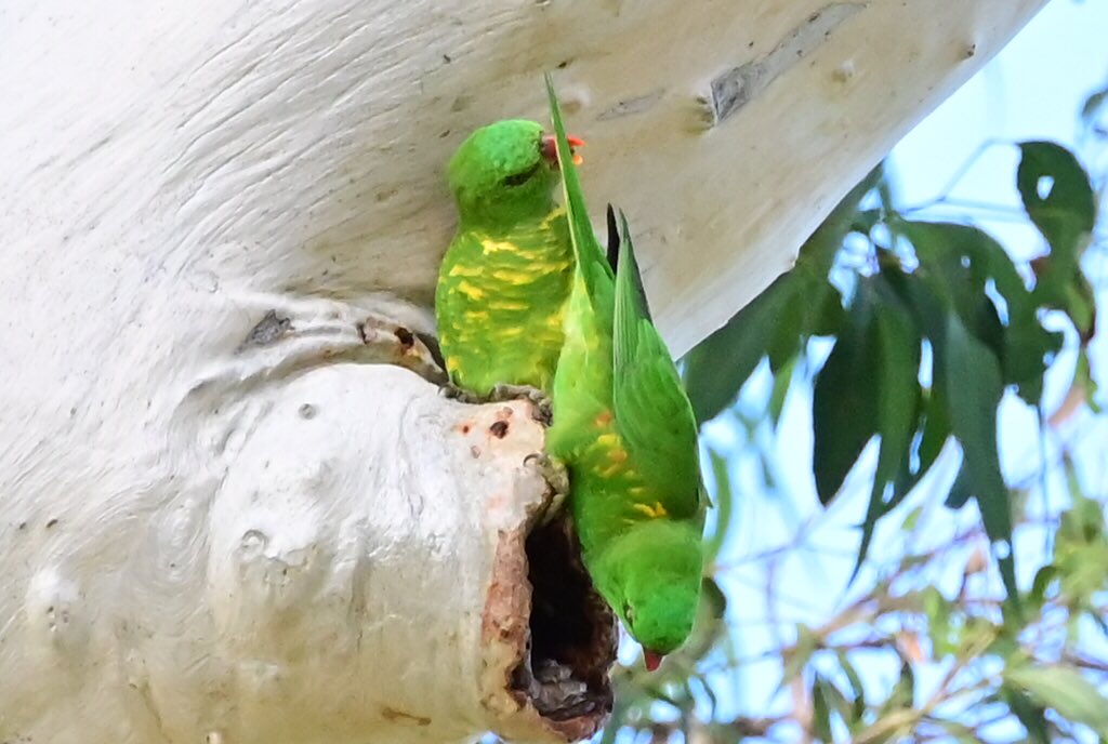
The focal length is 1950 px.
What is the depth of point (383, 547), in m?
0.627
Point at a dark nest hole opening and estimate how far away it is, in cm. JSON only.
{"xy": [565, 632], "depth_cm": 69.8}
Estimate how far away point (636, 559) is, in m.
0.667
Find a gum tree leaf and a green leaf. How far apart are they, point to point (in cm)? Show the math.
Gum tree leaf: pixel (980, 436), depth ≈ 88.8 cm
Green leaf: pixel (892, 403), depth ≈ 92.1 cm
Offset across the image ≈ 3.8 cm
Depth offset = 92.1 − 88.8 = 3.3 cm
Straight-line distance = √(offset across the image² + depth offset²) = √(3.8² + 3.3²) = 5.0 cm
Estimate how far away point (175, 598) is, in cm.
61.9
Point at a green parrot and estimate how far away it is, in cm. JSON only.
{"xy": [627, 434], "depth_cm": 68.3}
